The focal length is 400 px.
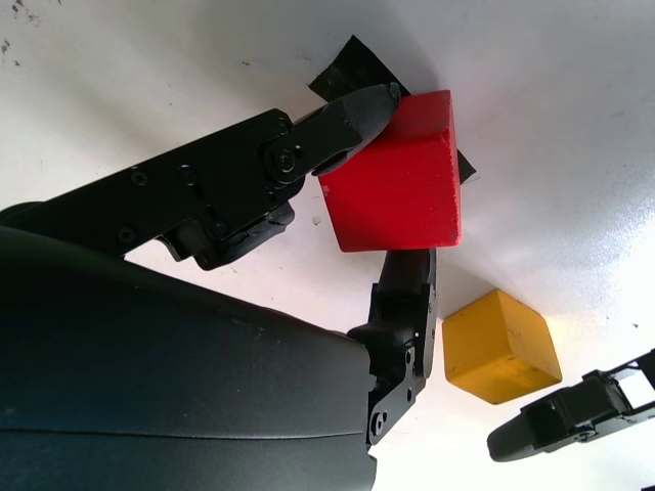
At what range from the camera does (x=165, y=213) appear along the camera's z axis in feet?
0.262

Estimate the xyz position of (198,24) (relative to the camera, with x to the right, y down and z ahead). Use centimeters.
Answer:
(-5.6, -9.0, 16.1)

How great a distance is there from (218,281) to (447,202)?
0.615ft

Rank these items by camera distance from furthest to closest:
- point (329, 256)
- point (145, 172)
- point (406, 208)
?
point (329, 256), point (406, 208), point (145, 172)

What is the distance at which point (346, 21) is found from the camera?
153mm

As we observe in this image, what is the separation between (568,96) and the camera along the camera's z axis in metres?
0.161

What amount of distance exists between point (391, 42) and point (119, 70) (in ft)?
0.399

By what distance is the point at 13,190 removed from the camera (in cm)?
24.2

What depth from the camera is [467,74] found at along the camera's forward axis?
160 millimetres

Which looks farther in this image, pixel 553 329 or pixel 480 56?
pixel 553 329

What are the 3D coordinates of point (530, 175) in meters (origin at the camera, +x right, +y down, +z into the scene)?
(0.091, -0.033, 0.188)

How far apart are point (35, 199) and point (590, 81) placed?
30.1 centimetres

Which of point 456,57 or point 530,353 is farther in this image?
point 530,353

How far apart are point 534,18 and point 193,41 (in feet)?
0.437

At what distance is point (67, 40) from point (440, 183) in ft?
0.563

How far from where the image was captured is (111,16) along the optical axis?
0.164 metres

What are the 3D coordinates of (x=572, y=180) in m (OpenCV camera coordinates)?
(0.110, -0.031, 0.186)

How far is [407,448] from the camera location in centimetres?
42.5

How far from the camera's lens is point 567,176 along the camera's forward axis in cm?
18.5

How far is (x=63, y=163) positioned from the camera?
0.728ft

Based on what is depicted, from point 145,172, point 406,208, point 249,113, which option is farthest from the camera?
point 249,113

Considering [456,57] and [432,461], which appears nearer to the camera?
[456,57]

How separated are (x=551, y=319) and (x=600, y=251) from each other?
0.205ft
